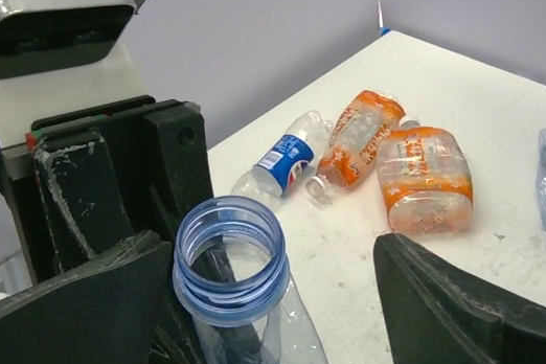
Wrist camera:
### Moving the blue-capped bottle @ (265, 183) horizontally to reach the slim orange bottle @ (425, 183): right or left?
right

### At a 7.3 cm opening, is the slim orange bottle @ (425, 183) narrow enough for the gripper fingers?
no

